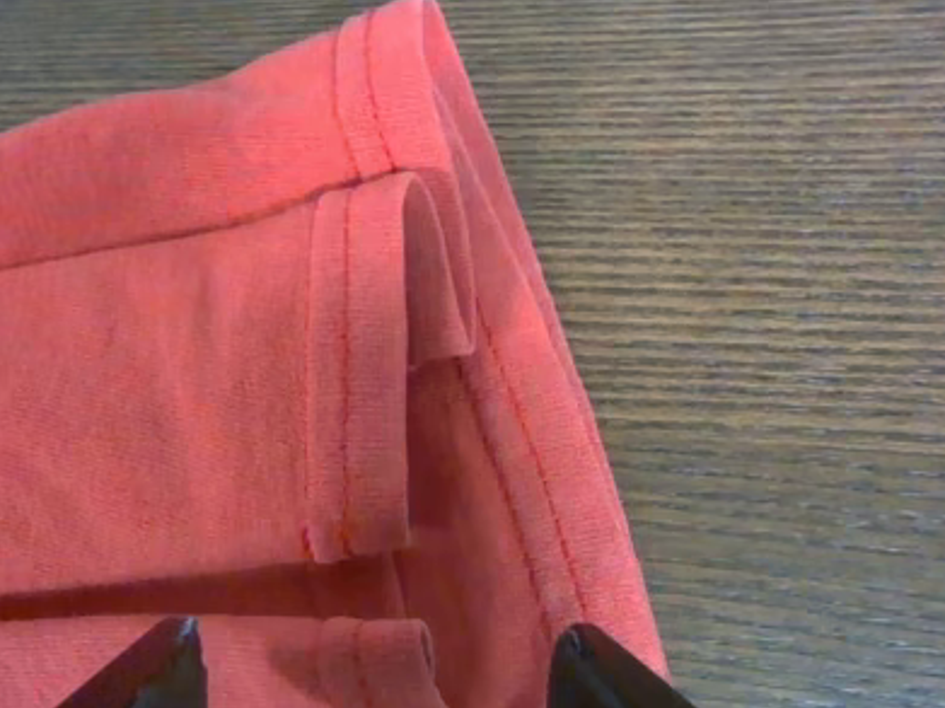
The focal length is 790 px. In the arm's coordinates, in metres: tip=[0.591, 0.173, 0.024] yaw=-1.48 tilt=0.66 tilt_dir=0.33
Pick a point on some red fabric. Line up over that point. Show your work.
Red fabric: at (131, 370)
Going straight down, the gripper lands at: (389, 646)
Gap right in the image ≈ -0.043 m
Gap up in the image ≈ 0.041 m
Image right, in the arm's axes = (cos(yaw), sin(yaw)) = (cos(-1.48), sin(-1.48)) = (0.091, -0.996)
Image up, in the arm's axes = (-sin(yaw), cos(yaw)) = (0.996, 0.091)
Move = gap right × image right + gap up × image up = -0.043 × (0.091, -0.996) + 0.041 × (0.996, 0.091) = (0.037, 0.047) m
Goal = tip + move = (0.591, 0.173) + (0.037, 0.047) = (0.628, 0.220) m
Length of the move = √(0.037² + 0.047²) = 0.060 m
Already lined up (within 0.02 m)? 0.060 ≥ 0.02, so no
